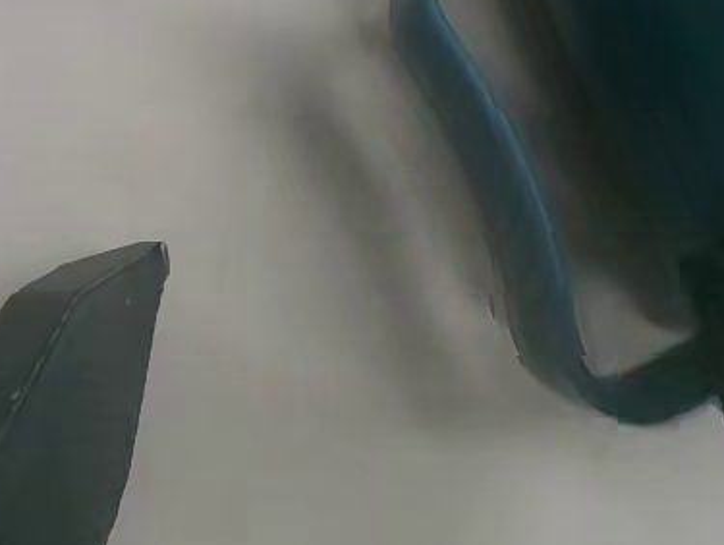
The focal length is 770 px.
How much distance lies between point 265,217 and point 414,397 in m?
0.04

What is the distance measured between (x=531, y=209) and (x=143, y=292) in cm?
5.0

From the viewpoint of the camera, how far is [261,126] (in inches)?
4.87

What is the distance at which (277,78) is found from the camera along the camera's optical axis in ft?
0.41

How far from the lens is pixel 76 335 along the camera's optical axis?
7.2cm

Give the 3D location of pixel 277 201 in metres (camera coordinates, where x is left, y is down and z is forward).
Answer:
(0.014, -0.012, 0.124)

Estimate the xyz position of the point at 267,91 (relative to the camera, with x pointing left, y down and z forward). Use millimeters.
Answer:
(16, -30, 124)

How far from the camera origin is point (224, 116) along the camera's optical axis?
122mm

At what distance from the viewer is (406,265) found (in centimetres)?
13.0

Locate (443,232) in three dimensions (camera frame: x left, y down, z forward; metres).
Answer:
(-0.014, -0.007, 0.132)

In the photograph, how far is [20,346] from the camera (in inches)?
2.66

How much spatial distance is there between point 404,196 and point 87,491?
0.07 metres

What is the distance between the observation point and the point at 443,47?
0.10 meters

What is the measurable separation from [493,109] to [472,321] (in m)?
0.04

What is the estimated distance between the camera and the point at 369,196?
129 millimetres

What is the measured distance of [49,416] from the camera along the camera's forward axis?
6.7 centimetres

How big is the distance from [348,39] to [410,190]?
2.8 centimetres

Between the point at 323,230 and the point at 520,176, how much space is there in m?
0.04
